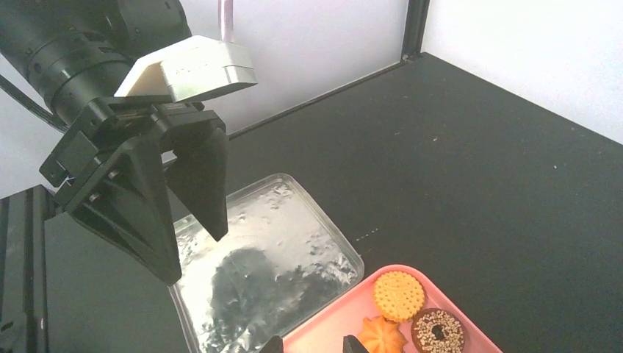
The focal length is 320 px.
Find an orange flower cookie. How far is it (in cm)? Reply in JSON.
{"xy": [381, 338], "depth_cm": 27.2}
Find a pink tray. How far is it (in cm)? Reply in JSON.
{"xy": [319, 334], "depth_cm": 28.9}
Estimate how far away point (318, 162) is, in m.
0.446
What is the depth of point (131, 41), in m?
0.212
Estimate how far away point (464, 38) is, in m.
0.580
